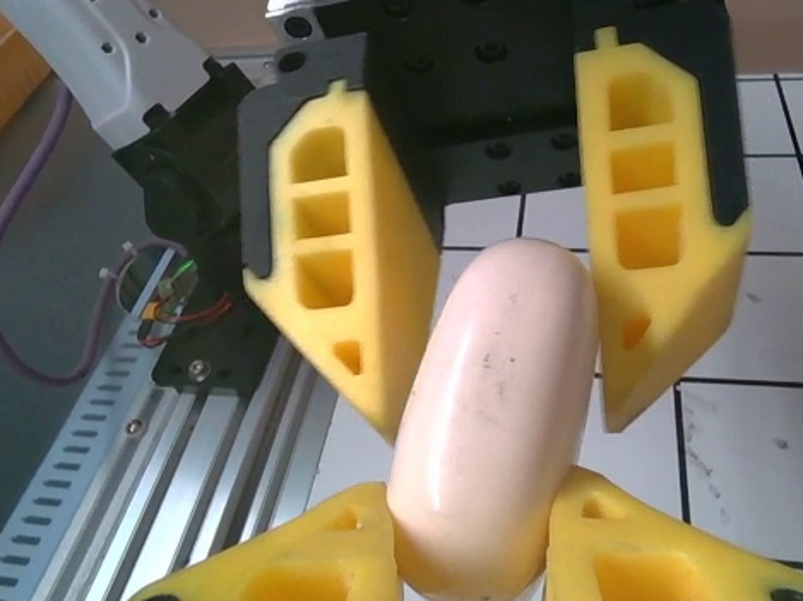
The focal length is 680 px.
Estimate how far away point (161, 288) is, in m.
0.466
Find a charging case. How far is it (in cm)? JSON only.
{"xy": [497, 403], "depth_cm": 8.1}
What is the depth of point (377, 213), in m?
0.122
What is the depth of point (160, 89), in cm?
35.0
